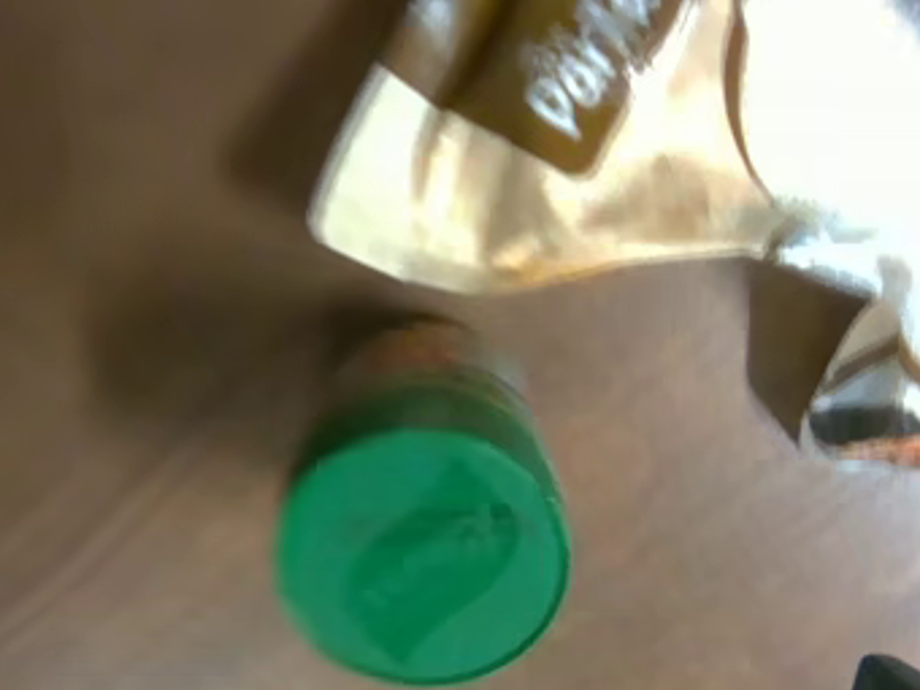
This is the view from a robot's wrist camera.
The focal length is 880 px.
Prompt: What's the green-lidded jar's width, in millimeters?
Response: Around 58mm

